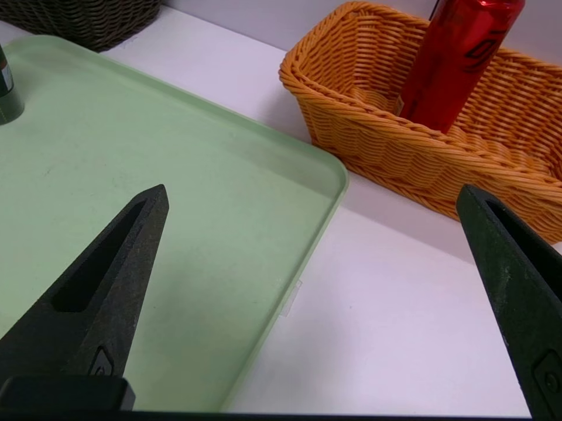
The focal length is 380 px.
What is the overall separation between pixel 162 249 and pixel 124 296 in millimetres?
197

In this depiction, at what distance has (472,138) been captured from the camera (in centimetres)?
39.8

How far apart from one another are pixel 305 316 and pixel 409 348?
7.2cm

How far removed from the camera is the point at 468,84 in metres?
0.307

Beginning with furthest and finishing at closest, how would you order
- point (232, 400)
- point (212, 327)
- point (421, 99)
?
point (421, 99)
point (212, 327)
point (232, 400)

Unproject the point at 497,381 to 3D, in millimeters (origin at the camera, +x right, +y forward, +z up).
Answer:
(141, 246, -112)

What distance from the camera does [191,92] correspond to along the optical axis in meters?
0.402

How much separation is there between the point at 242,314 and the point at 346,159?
0.559ft

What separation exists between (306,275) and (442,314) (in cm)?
10.1

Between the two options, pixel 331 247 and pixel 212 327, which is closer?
pixel 212 327

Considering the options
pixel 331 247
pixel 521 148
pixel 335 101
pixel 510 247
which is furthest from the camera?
pixel 521 148

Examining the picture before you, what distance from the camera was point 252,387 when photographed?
224mm

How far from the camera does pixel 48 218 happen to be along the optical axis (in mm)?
277

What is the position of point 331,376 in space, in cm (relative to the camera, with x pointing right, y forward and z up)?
(3.1, 23.4, -10.3)

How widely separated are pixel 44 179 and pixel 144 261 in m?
0.255

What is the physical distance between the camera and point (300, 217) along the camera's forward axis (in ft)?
1.012

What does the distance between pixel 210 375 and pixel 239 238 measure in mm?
101

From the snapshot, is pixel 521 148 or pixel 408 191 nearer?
pixel 408 191

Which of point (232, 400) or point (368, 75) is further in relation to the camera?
point (368, 75)

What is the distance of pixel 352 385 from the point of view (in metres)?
0.232

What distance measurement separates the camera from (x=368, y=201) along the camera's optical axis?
0.334 meters

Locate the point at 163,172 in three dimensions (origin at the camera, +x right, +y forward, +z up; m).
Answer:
(-0.099, 0.321, 0.032)

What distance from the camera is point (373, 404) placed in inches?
8.92
